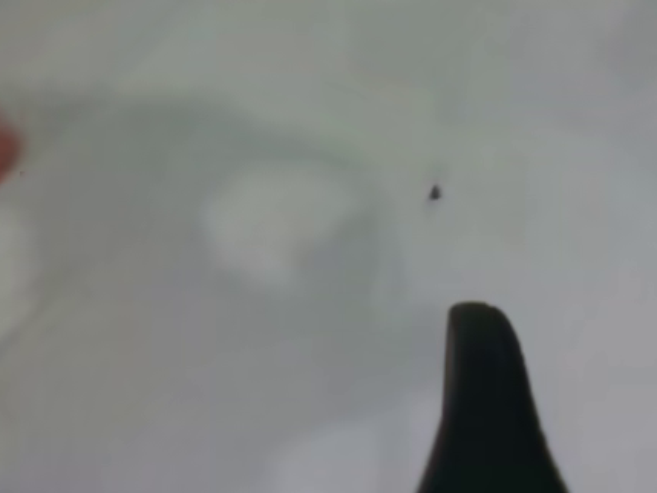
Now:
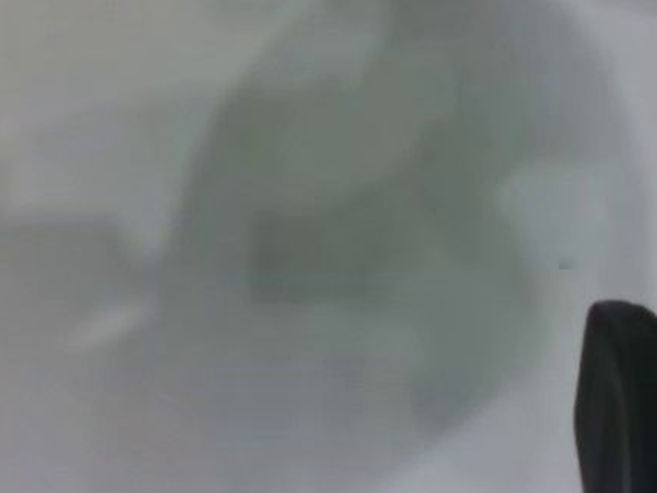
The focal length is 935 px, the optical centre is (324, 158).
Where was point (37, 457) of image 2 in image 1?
[284, 158]
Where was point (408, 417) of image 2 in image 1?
[576, 106]
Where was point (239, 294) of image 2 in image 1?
[421, 18]
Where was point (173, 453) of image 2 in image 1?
[386, 149]
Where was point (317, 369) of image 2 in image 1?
[494, 74]
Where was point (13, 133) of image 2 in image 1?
out of view
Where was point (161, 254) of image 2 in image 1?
out of view
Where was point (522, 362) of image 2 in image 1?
out of view
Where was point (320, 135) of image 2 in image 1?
out of view
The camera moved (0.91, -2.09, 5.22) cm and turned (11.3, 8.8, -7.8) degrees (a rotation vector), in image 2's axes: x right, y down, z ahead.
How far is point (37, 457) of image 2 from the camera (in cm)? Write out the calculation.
Match in image 1: (284, 158)
Lens distortion: small
With the camera's turn undone = (284, 158) rotated by (-11.3, -8.8, 7.8) degrees = (123, 331)
Disparity in y = 331 - 457 = -126 px
Pixels from centre = 331 - 158 = 173 px
Depth = (focal length * move down - pixels from centre * move ahead) / disparity = (935 * (-2.09) - 173 * 5.22) / (-126) = (-1954.15 - 903.06) / (-126) = -2857.21 / (-126) = 22.7 cm
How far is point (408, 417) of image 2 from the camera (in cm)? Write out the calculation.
Match in image 1: (576, 106)
Lens distortion: small
With the camera's turn undone = (576, 106) rotated by (-11.3, -8.8, 7.8) degrees = (421, 315)
Disparity in y = 315 - 417 = -102 px
Pixels from centre = 315 - 158 = 157 px
Depth = (focal length * move down - pixels from centre * move ahead) / disparity = (935 * (-2.09) - 157 * 5.22) / (-102) = (-1954.15 - 819.54) / (-102) = -2773.69 / (-102) = 27.2 cm
